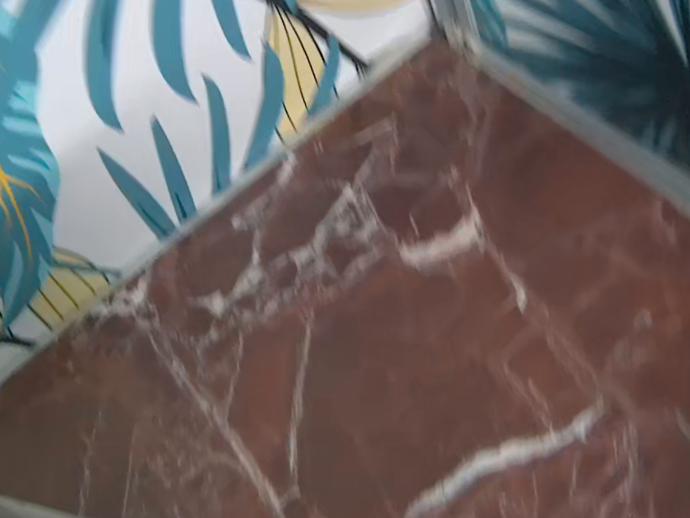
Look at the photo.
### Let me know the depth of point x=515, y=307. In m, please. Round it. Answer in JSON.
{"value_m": 0.38}

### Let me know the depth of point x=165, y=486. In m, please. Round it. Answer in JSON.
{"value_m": 0.42}

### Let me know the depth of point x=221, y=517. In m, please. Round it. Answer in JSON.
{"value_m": 0.39}

